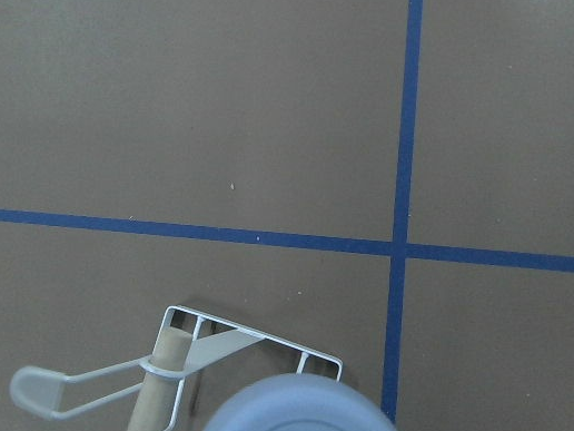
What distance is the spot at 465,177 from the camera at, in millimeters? 361mm, roughly.
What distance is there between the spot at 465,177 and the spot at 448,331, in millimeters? Just about 105mm.
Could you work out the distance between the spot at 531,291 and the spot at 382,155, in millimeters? About 133mm.
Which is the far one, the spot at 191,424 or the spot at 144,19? Probably the spot at 144,19.
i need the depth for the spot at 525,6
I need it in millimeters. Estimated at 371mm.
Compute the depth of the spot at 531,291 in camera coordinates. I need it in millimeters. That's 344mm.
